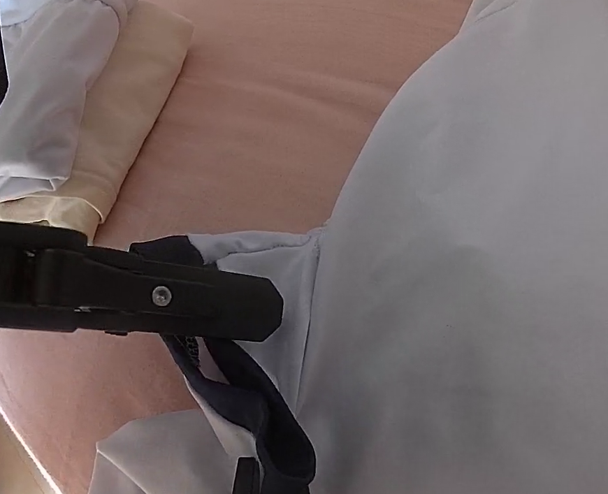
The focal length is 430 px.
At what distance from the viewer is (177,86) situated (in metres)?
0.26

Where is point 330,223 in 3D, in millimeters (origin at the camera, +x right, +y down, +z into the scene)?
(10, -9, 167)

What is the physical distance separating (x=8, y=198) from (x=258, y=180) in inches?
4.91

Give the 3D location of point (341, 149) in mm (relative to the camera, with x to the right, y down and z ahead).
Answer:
(16, -42, 183)

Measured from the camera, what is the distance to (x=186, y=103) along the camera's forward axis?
242 millimetres

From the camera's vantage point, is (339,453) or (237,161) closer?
(339,453)

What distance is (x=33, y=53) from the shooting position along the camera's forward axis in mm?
158

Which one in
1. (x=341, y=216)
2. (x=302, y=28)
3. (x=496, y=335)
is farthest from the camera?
(x=302, y=28)

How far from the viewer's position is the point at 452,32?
0.19 m

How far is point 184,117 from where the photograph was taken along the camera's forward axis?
237 mm

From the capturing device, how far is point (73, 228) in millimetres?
196

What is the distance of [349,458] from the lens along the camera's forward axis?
122 mm

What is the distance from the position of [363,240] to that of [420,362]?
0.05 meters

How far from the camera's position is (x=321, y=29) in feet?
0.75

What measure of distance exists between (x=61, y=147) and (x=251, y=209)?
0.305 ft

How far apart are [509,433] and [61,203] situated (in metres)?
0.21

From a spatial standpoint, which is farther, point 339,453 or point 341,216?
point 341,216

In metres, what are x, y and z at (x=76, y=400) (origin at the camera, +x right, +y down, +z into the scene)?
(-0.111, 0.070, 0.179)

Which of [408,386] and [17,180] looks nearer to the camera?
[408,386]

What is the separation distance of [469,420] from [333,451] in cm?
4.5

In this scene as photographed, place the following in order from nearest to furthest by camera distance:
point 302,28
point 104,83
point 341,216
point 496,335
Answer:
point 496,335, point 341,216, point 104,83, point 302,28

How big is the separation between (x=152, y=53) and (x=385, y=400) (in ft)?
0.69

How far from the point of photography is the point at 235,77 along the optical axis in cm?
23.6
